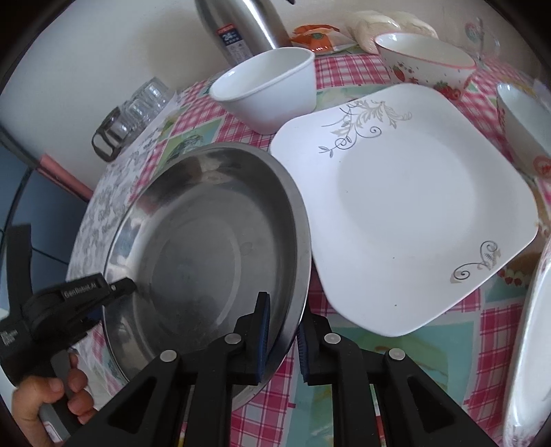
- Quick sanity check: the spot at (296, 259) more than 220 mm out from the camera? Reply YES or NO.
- NO
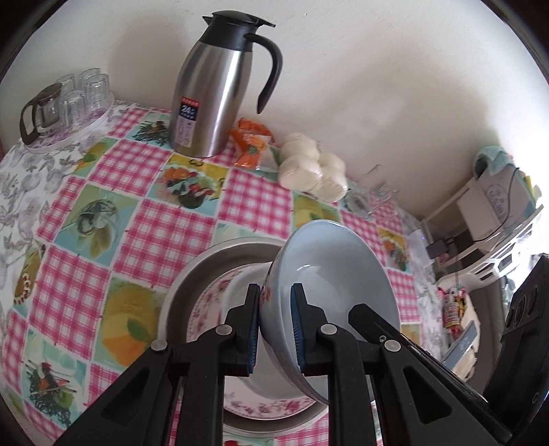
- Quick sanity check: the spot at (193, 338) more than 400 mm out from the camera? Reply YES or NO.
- NO
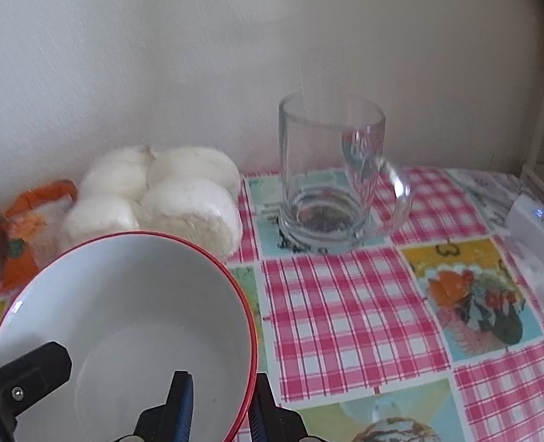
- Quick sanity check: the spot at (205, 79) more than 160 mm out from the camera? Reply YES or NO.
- YES
